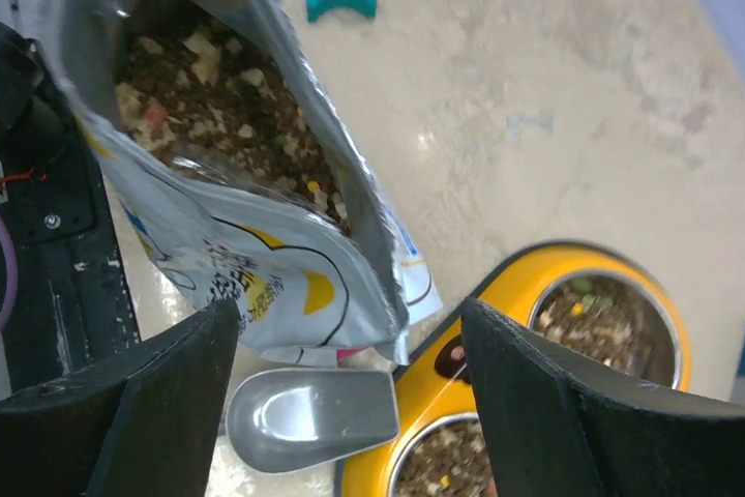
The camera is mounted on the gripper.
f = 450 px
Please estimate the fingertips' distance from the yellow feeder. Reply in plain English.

It's 24cm.

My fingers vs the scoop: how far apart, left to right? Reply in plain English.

4cm left.

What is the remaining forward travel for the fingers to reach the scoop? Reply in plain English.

9cm forward.

